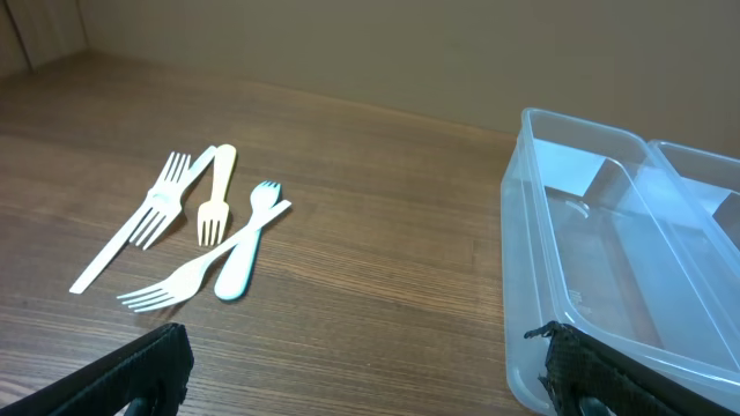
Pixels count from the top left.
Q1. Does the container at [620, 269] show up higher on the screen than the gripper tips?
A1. Yes.

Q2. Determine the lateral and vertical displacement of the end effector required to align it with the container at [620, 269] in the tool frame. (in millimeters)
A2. It's 255 millimeters right and 150 millimeters down.

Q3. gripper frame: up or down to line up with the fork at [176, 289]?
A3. Move down.

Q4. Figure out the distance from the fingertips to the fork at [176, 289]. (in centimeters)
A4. I'd put it at 23.5 centimeters.

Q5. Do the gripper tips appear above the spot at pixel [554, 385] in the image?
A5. Yes.

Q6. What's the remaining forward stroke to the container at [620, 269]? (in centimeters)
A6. The container at [620, 269] is 24.3 centimeters ahead.

